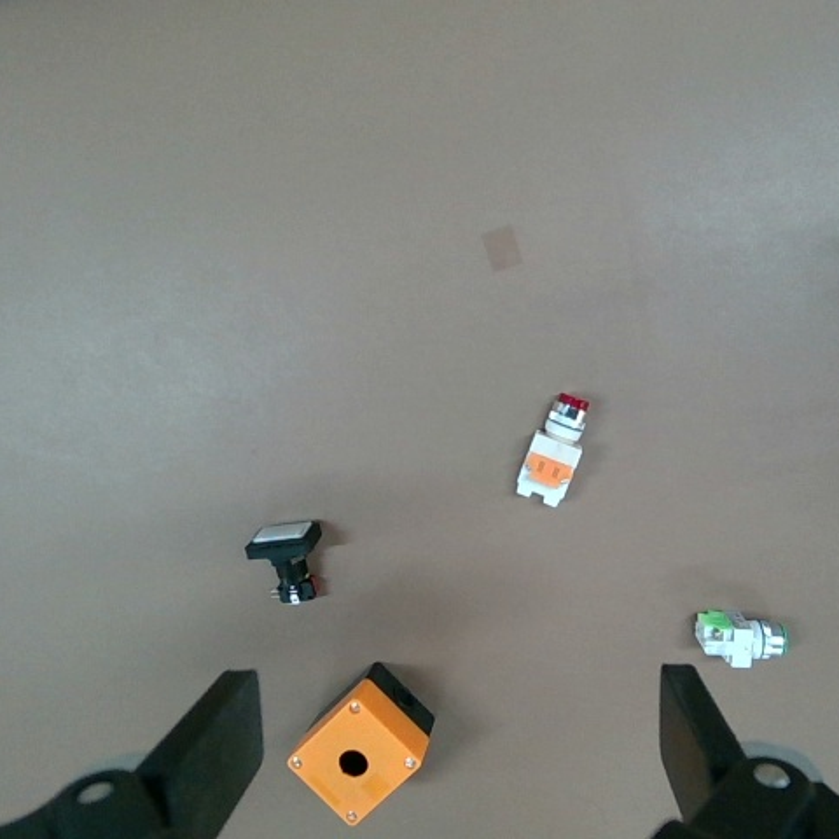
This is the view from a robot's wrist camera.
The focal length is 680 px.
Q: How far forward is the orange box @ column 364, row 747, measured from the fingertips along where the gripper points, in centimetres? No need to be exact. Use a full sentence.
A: Depth-wise, along the approach, the orange box @ column 364, row 747 lies in front of the fingers by 31 centimetres.
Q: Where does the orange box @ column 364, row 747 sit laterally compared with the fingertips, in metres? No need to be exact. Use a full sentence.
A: Relative to the jaws, the side-to-side position of the orange box @ column 364, row 747 is 0.09 metres to the left.
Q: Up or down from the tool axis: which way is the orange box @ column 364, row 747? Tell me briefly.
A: Move down.
